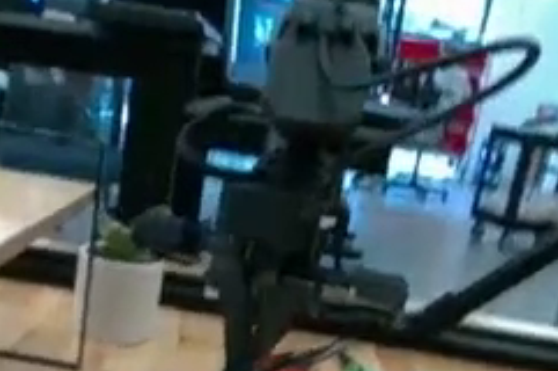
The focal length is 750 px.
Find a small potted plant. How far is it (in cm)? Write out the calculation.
Location: (126, 270)
Edge pixels: (113, 344), (124, 228)
Span in pixels = √((124 − 113)² + (344 − 228)²) = 117 px
Physical span ≈ 10.1 cm
Distance from the camera = focal length × physical span ÷ span in pixels = 750 × 10.1 ÷ 117 = 64.7 cm
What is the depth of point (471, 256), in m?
4.14
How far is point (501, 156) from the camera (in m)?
4.51
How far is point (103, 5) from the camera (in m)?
1.02
